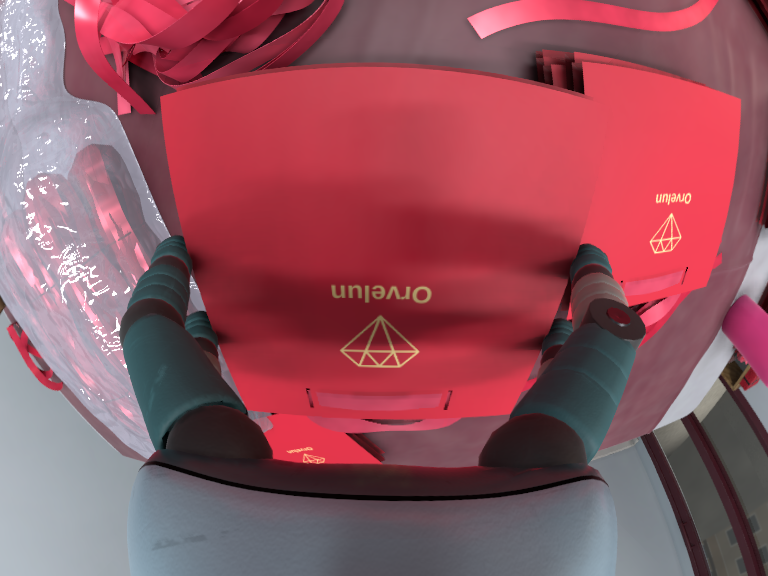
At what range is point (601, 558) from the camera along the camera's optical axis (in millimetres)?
23

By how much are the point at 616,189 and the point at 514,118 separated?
0.104 meters

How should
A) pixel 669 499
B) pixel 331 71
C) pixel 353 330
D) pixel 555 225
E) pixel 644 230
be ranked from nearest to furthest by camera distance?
pixel 331 71
pixel 555 225
pixel 353 330
pixel 644 230
pixel 669 499

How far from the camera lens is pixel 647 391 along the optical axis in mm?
331

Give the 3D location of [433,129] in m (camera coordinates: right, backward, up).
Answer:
(0.014, -0.082, 0.045)

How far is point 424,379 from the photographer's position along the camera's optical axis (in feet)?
0.452

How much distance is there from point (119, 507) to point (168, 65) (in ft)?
4.650

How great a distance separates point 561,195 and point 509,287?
0.038 meters

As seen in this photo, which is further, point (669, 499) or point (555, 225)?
point (669, 499)

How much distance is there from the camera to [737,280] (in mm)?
228

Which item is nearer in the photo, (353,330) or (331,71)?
(331,71)

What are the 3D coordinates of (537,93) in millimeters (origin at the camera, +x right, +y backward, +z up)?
(45, -74, 57)

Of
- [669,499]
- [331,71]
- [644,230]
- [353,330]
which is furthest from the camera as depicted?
[669,499]

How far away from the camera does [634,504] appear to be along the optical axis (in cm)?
145.8

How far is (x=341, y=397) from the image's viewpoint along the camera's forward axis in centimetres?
14.4

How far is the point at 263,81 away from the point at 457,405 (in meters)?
0.157

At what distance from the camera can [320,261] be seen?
0.105 m

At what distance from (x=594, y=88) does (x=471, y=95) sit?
9.2cm

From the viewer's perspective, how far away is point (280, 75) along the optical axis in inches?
2.84

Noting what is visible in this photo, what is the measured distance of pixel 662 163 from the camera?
12.3cm

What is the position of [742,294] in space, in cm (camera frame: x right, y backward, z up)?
(49.7, -24.1, -0.9)

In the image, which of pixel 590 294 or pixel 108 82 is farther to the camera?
pixel 108 82

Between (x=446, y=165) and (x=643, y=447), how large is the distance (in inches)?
115.35
